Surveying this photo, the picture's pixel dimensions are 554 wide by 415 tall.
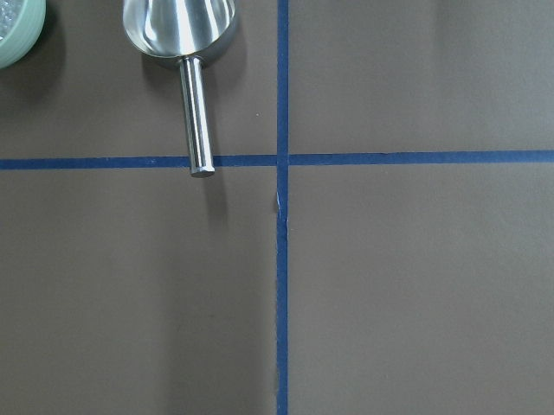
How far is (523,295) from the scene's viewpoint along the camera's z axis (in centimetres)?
33.5

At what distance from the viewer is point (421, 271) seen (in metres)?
0.342

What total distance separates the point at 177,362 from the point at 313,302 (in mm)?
133

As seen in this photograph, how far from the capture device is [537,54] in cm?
34.1

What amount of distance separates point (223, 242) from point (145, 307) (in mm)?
92

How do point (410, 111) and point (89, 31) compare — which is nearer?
point (410, 111)

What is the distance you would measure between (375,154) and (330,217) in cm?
6.8

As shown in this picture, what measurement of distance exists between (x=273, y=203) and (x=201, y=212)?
65mm

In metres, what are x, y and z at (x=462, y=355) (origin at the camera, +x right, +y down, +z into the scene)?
(0.156, 0.126, 0.337)

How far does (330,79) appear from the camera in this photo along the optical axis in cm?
35.4

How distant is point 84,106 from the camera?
1.218 ft

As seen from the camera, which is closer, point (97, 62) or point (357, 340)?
point (357, 340)

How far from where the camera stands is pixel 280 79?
358 millimetres

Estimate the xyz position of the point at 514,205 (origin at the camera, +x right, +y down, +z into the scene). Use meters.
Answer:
(0.200, -0.001, 0.338)

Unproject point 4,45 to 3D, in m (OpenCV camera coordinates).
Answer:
(-0.221, -0.130, 0.322)

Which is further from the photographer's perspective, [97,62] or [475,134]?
[97,62]

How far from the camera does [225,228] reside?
14.05 inches

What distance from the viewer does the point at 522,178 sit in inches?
13.33

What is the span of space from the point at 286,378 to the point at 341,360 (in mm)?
50

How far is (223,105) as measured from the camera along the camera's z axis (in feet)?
1.184

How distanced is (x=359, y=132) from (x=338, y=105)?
0.030 metres
